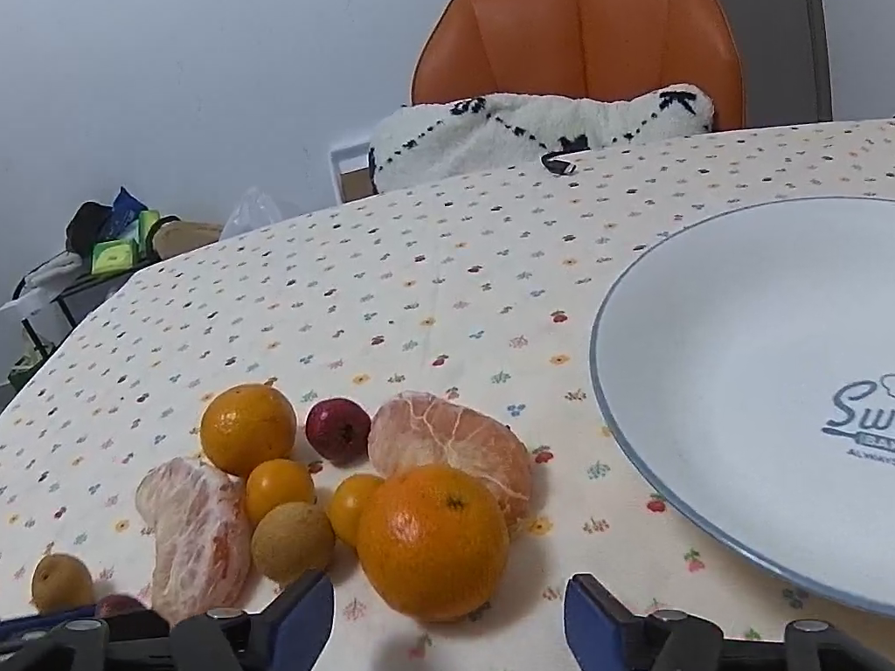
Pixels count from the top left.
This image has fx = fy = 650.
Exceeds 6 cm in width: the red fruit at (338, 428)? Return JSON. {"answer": false}
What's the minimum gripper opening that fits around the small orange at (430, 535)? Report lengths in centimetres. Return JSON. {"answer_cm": 4.1}
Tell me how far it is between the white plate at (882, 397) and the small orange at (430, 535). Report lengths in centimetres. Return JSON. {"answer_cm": 15.9}
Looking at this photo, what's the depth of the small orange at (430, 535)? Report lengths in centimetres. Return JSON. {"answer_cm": 16.4}
